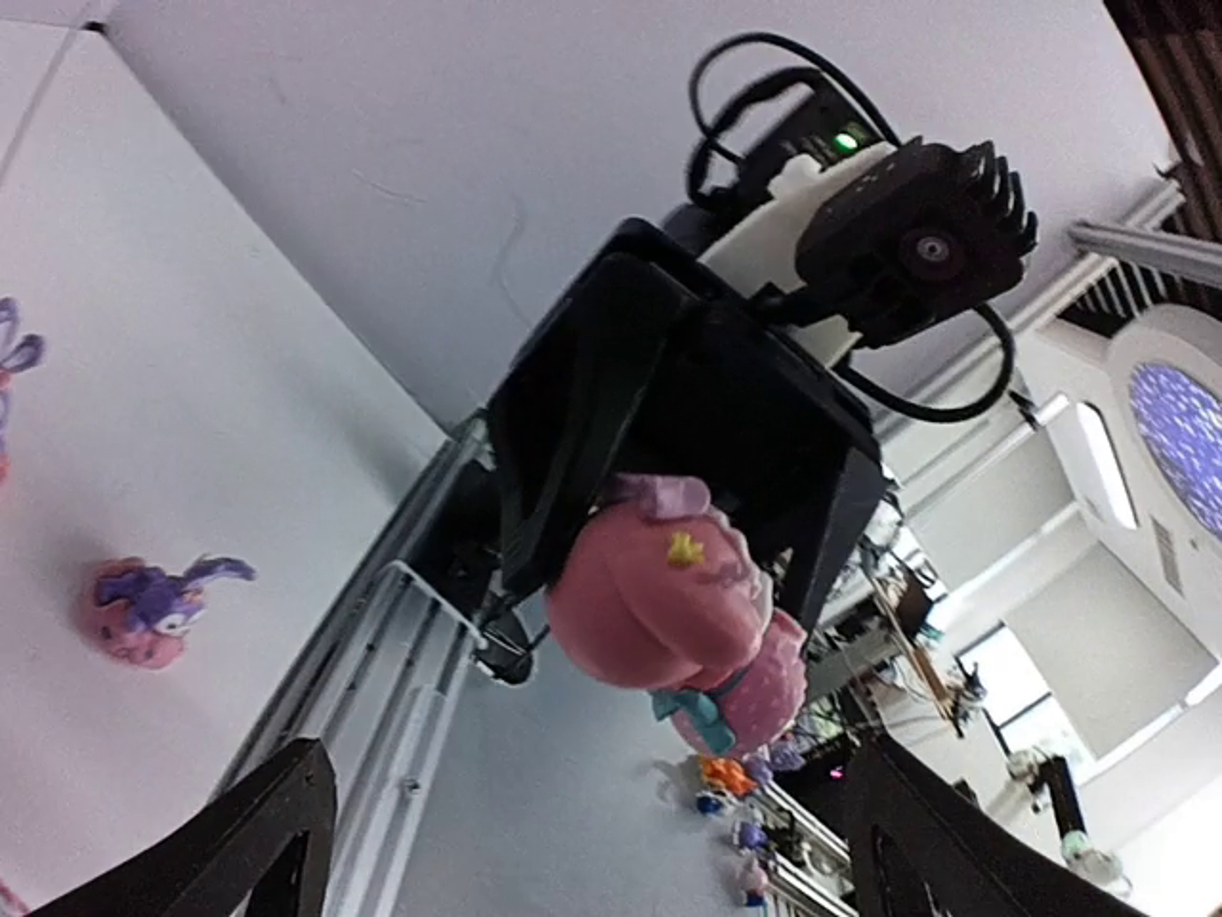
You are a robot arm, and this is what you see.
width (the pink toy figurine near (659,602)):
3.1 cm
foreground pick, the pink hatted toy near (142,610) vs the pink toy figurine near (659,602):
the pink toy figurine
